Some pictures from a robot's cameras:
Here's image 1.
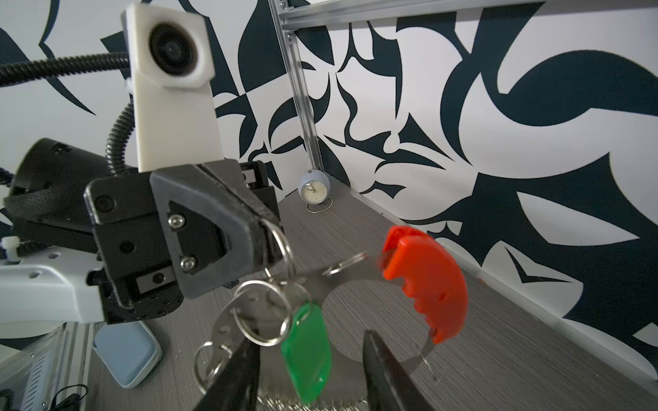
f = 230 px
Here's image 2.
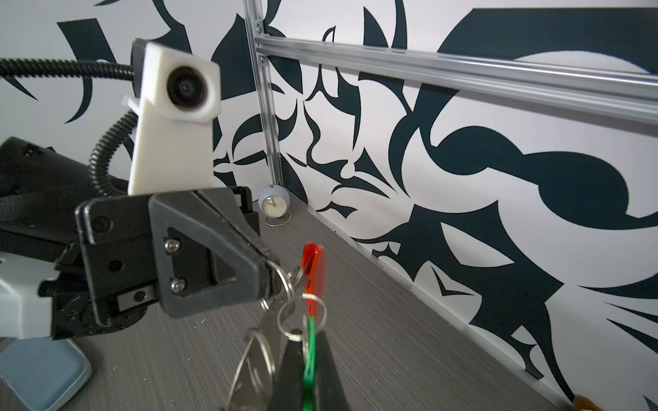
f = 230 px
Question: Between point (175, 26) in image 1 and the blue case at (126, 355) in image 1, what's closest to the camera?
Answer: Point (175, 26) in image 1.

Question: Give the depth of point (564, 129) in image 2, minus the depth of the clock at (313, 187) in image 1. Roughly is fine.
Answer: -33 cm.

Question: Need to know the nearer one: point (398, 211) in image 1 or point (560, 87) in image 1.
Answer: Point (560, 87) in image 1.

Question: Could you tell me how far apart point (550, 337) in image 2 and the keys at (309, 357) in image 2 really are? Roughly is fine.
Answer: 50 cm.

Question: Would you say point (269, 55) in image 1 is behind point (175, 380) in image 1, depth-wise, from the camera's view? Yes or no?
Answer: Yes.

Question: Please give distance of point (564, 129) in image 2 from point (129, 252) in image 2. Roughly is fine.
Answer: 43 cm.

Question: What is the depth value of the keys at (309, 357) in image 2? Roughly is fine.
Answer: 8 cm.

